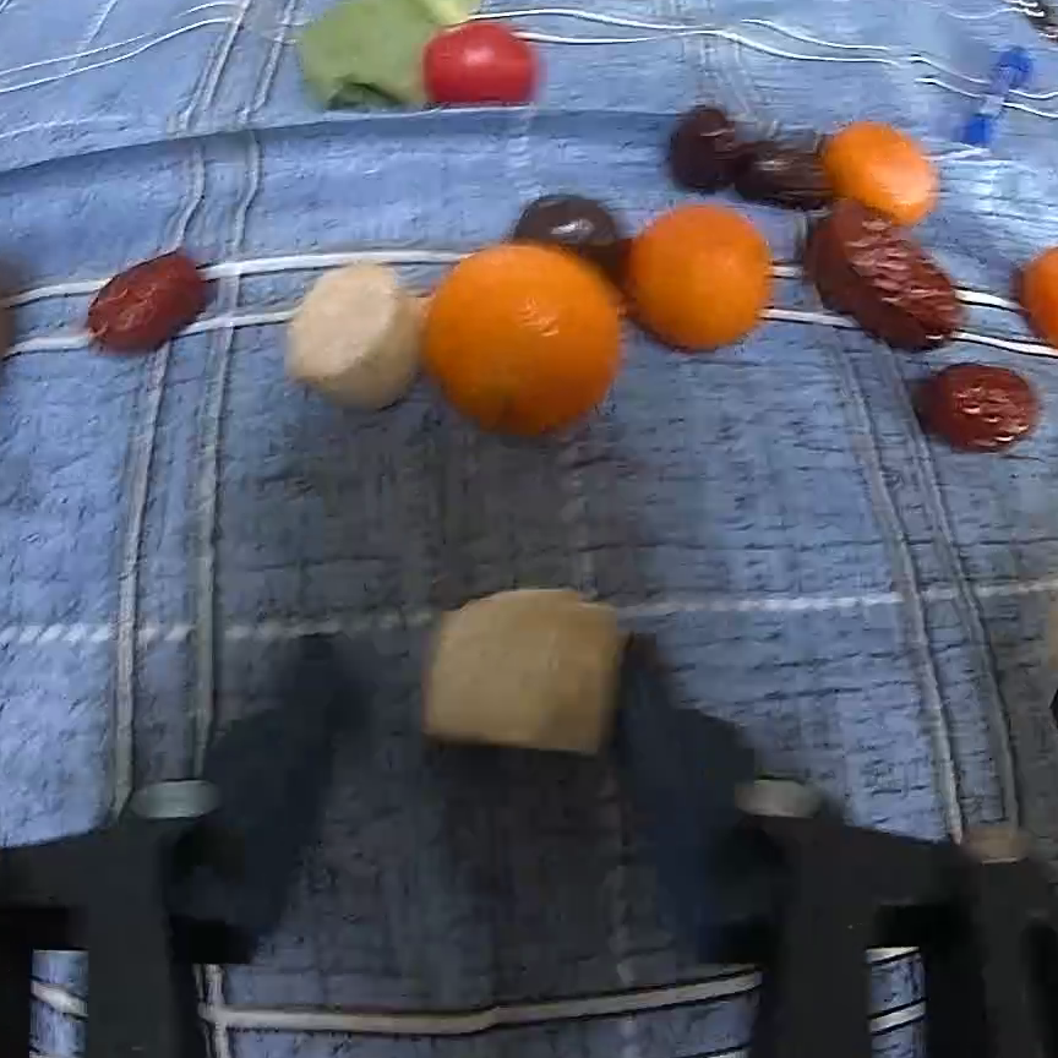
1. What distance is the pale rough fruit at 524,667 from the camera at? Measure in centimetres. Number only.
10
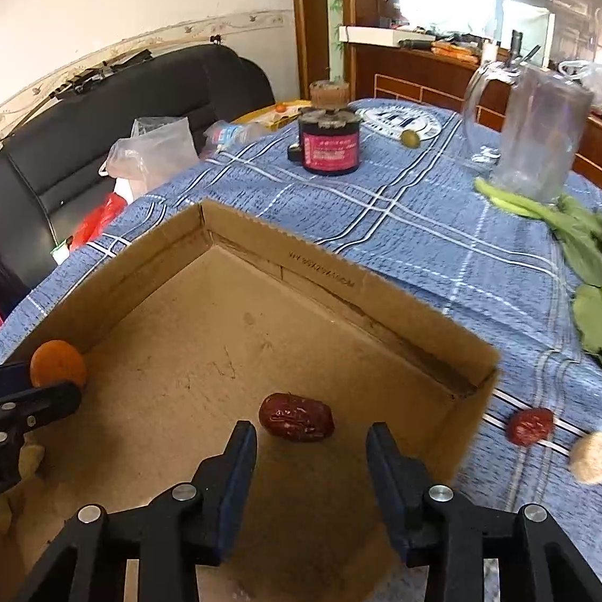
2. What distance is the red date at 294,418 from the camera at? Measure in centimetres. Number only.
13
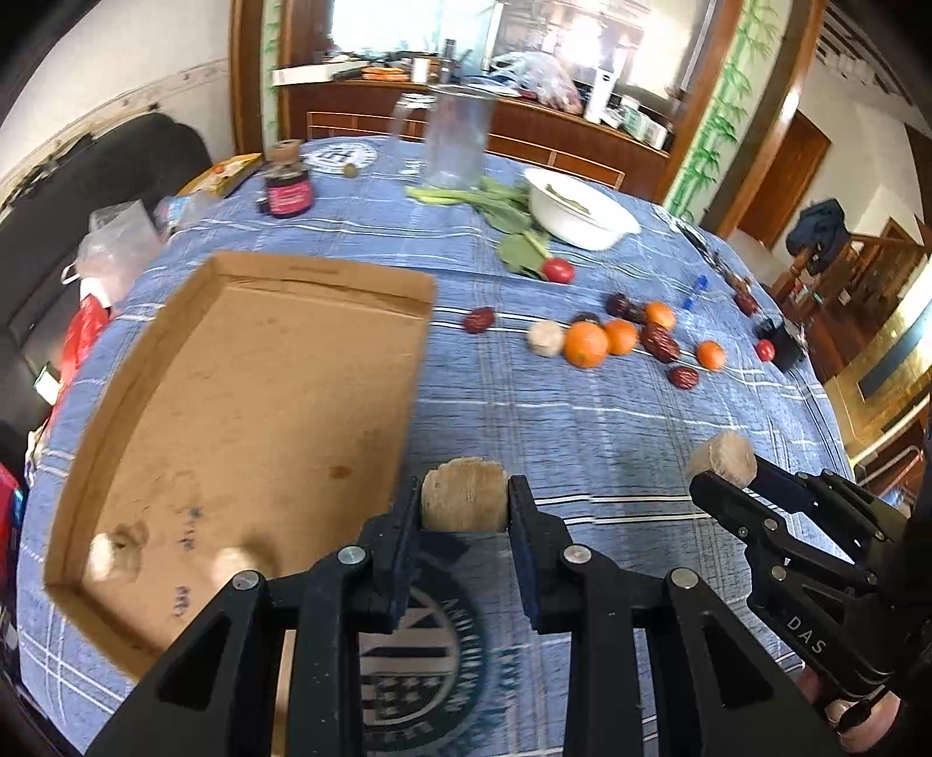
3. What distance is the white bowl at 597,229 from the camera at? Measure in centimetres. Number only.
34
